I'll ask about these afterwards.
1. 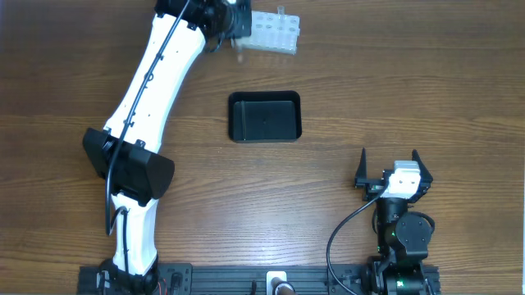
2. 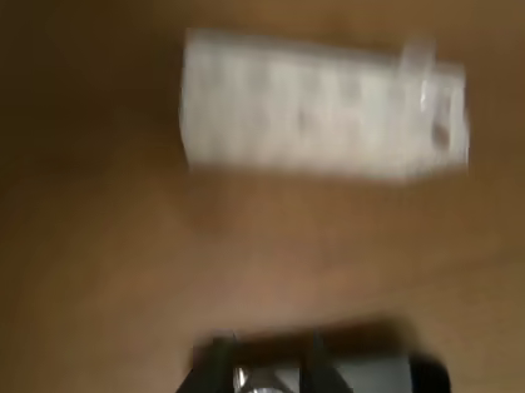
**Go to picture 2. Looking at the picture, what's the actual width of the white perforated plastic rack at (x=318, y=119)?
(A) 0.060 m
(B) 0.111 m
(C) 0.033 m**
B

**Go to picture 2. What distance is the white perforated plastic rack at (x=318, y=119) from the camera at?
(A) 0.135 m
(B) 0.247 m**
B

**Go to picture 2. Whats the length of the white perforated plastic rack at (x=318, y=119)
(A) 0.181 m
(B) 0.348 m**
A

